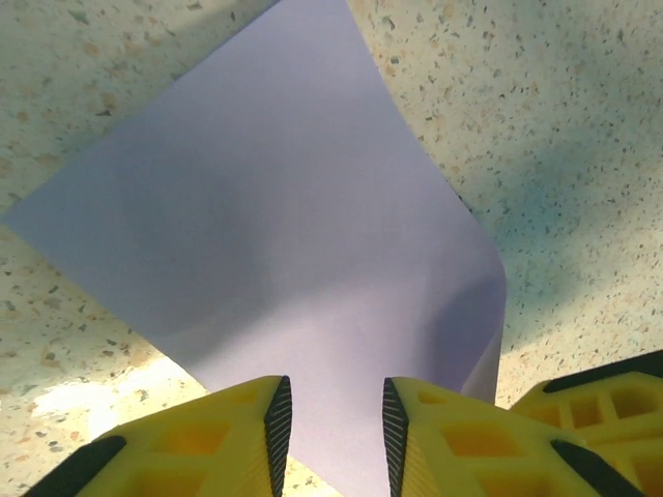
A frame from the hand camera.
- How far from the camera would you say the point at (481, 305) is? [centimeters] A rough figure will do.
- approx. 16 cm
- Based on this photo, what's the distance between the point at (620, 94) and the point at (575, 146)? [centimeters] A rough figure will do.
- approx. 3 cm
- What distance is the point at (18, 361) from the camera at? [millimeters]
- approx. 99 mm
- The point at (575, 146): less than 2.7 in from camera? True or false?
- false
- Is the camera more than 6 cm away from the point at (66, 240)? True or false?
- true
